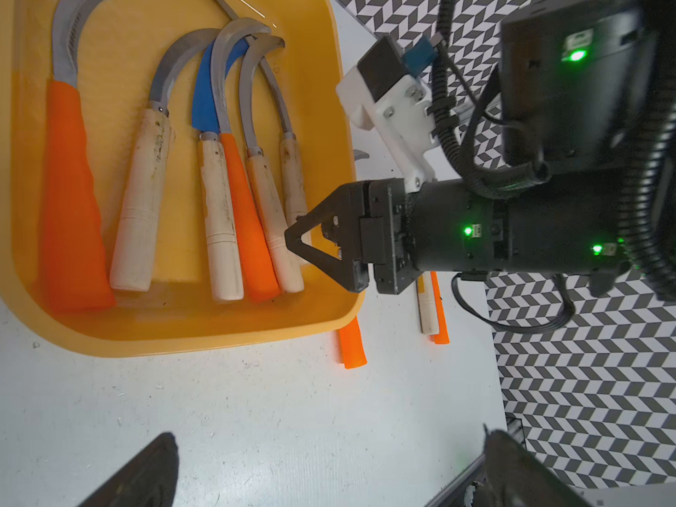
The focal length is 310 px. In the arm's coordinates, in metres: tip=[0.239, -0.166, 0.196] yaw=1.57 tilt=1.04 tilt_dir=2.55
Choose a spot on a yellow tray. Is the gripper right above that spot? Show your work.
Yellow tray: at (5, 185)
Where the gripper would land: (133, 397)
Error right in the picture ~ -0.086 m
Error up in the picture ~ 0.088 m
Picture right, in the arm's axes = (cos(yaw), sin(yaw)) = (cos(1.57), sin(1.57)) = (0.001, 1.000)
Picture up, in the arm's axes = (-sin(yaw), cos(yaw)) = (-1.000, 0.001)
Move = error right * picture right + error up * picture up = -0.086 * (0.001, 1.000) + 0.088 * (-1.000, 0.001) = (-0.088, -0.086) m
Goal = tip + move = (0.239, -0.166) + (-0.088, -0.086) = (0.151, -0.252) m
Distance to move = sqrt((-0.088)**2 + (-0.086)**2) = 0.123 m
Lined up (within 0.02 m)? 0.123 >= 0.02, so no
